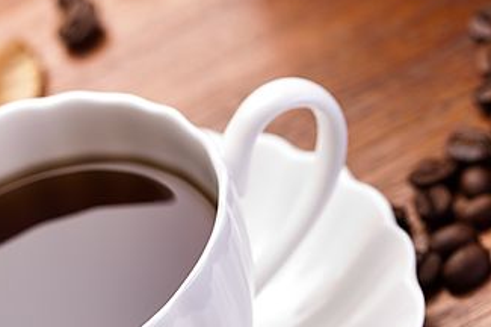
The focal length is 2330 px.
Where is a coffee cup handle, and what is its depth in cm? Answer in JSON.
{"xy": [322, 161], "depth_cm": 47.8}
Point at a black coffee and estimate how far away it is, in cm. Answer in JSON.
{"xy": [35, 280], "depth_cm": 48.4}
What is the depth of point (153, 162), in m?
0.484
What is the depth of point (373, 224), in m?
0.499
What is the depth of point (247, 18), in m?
0.600
